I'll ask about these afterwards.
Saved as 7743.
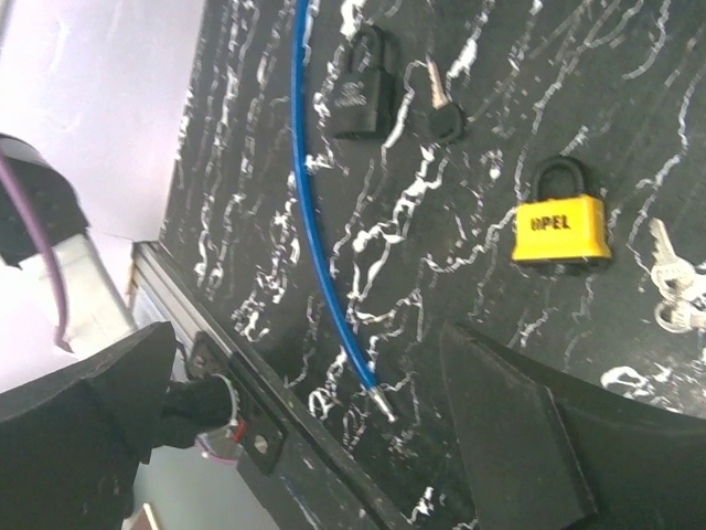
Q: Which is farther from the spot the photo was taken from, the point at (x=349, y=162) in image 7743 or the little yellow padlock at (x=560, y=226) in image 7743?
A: point at (x=349, y=162) in image 7743
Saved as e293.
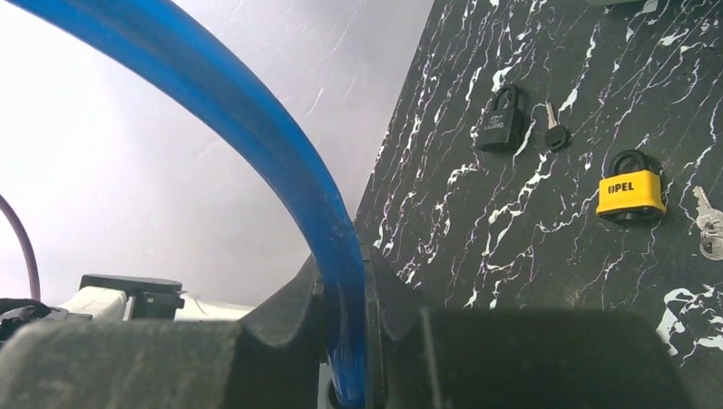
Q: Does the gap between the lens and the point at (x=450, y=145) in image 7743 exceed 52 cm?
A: No
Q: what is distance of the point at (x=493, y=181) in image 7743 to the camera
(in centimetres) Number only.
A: 33.3
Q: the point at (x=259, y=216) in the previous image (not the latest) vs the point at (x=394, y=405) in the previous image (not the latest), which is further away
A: point at (x=259, y=216) in the previous image (not the latest)
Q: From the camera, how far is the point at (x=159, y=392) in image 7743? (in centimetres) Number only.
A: 13.2
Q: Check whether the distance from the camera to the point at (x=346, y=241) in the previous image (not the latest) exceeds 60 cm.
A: No
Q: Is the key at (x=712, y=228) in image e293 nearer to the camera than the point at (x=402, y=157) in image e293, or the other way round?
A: key at (x=712, y=228) in image e293
